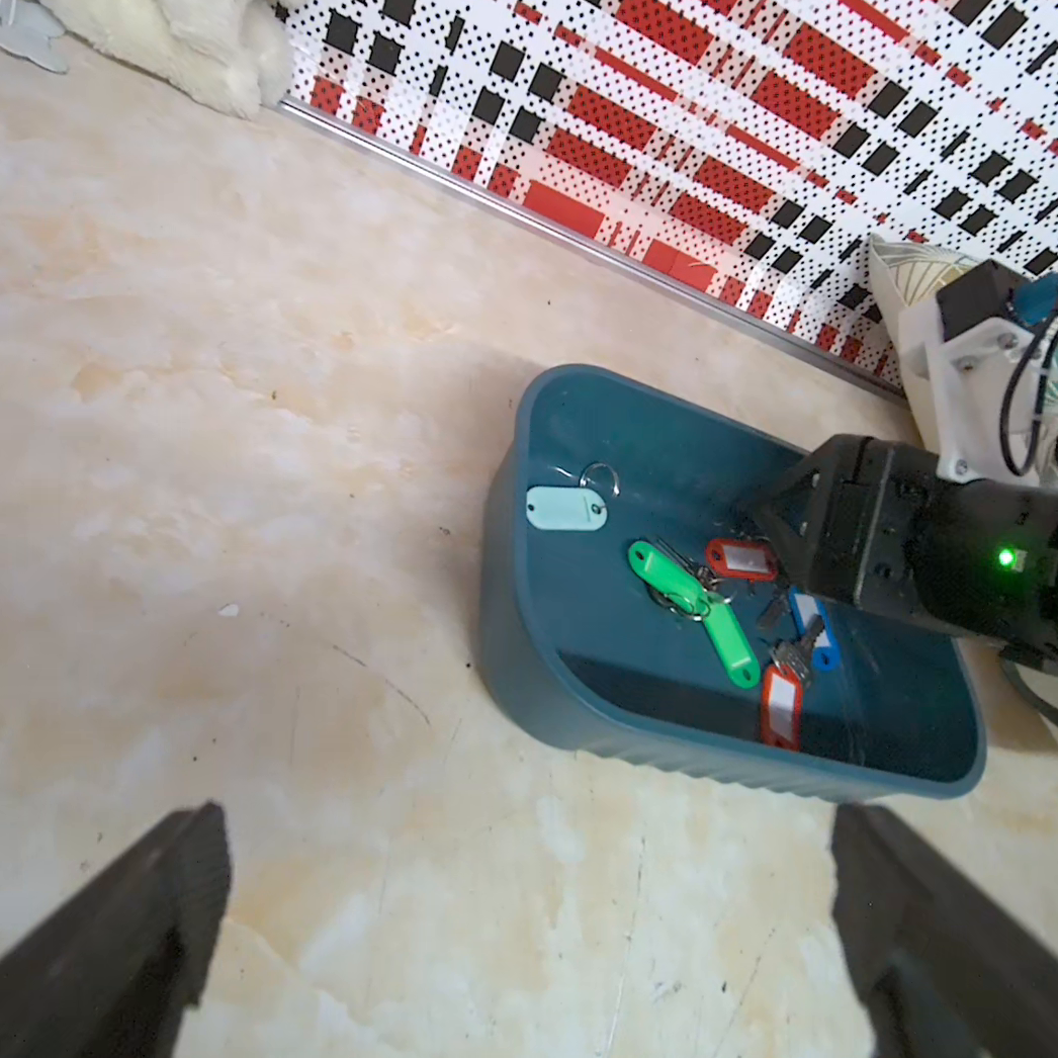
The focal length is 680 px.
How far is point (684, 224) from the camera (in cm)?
58.2
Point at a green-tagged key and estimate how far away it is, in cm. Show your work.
Position in the image: (658, 571)
Edge pixels: (640, 541), (760, 676)
Size in pixels = √((760 - 640)² + (676 - 541)²) = 181 px
Actual size ≈ 9.0 cm
Depth = focal length × actual size / size in pixels = 680 × 9.0 / 181 = 33.8 cm
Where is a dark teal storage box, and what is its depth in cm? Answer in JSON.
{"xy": [672, 449], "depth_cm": 36.9}
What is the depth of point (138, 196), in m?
0.35
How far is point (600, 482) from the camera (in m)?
0.38
